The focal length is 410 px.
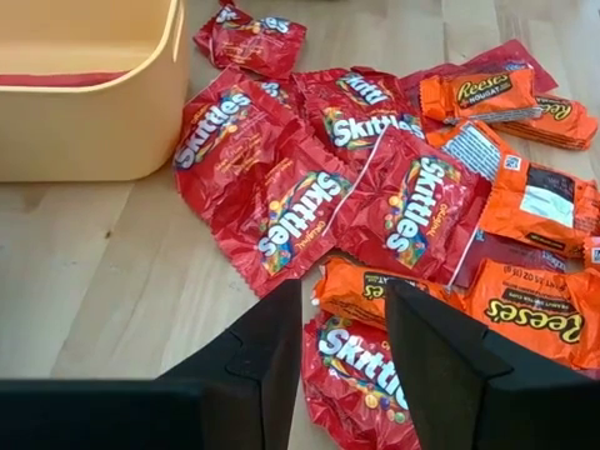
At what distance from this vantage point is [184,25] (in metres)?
0.235

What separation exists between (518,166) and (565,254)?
54mm

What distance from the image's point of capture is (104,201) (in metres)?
0.233

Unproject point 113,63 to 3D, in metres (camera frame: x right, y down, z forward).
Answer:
(-0.131, -0.113, 0.288)

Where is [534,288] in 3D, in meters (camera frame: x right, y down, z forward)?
(0.115, 0.031, 0.194)

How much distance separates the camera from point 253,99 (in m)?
0.248

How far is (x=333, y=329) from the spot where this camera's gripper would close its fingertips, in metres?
0.084

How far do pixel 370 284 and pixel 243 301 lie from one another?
65 millimetres

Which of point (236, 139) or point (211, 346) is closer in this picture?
point (211, 346)

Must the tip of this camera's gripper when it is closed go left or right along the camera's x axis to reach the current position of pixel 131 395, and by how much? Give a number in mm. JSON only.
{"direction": "left", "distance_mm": 28}

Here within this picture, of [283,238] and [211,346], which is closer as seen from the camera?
[211,346]

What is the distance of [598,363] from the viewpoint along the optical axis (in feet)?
0.549

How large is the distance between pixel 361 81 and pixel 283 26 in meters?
0.077

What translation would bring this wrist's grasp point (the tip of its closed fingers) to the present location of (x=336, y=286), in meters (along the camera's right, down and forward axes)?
(0.003, 0.008, 0.077)

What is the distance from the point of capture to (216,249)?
0.219 m

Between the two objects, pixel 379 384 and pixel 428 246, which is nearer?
pixel 379 384

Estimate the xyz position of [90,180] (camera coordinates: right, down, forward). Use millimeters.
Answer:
(-121, -25, 237)

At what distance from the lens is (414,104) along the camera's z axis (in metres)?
0.278

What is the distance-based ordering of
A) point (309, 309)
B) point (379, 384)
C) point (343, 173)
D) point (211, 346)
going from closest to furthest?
point (211, 346)
point (379, 384)
point (309, 309)
point (343, 173)

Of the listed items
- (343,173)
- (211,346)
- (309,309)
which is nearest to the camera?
(211,346)

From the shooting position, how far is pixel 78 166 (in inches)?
8.50

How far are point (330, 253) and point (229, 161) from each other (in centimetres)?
7.8

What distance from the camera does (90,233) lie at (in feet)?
0.728

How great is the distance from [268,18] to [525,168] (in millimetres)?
208

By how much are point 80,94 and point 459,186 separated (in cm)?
18.7

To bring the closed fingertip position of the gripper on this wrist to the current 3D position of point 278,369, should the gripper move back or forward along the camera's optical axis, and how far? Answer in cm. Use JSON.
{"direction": "back", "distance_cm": 4.0}

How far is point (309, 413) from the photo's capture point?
171mm
